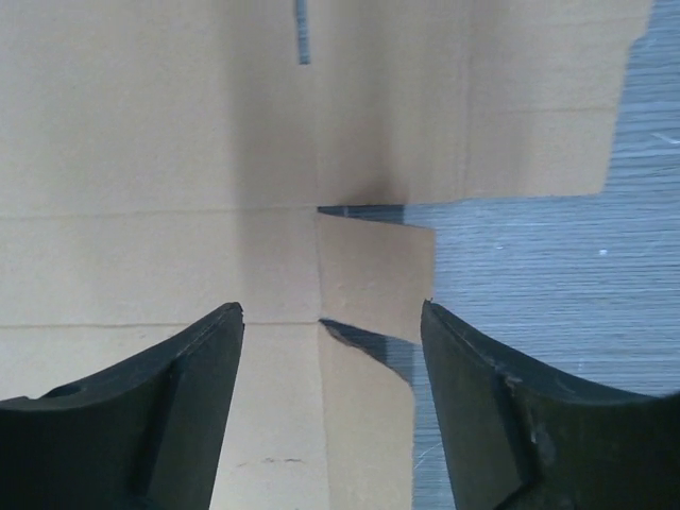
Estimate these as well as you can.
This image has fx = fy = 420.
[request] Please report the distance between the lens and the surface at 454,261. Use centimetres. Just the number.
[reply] 20.0
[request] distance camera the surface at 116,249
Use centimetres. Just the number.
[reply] 20.9
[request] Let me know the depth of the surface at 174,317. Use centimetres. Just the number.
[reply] 22.1
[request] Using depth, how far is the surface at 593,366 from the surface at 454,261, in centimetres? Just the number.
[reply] 9.7
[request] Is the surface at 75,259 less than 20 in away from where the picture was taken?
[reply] yes
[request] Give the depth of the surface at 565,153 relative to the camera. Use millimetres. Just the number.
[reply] 179
